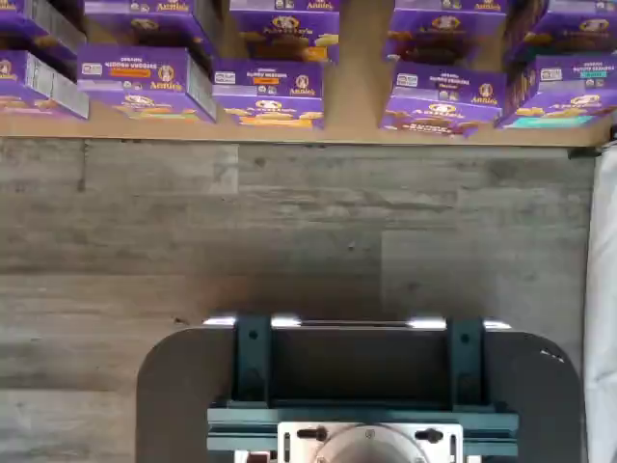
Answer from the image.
Input: How far is point 270,175 from where the picture was taken? Use a full sentence.
Output: The z-distance from the camera to point 270,175 is 39.2 inches.
Input: Point 3,303 is how far from the grey wood floor at 194,232? Use a full sentence.
Output: The distance of the grey wood floor at 194,232 from point 3,303 is about 13.9 inches.
Input: Can you estimate how far point 368,184 is from point 222,265? Use a full sentence.
Output: Point 222,265 and point 368,184 are 11.3 inches apart.
Input: Report the depth value at the grey wood floor at 194,232. Use a full sentence.
Output: From the viewpoint of this photo, the grey wood floor at 194,232 is 39.4 inches away.
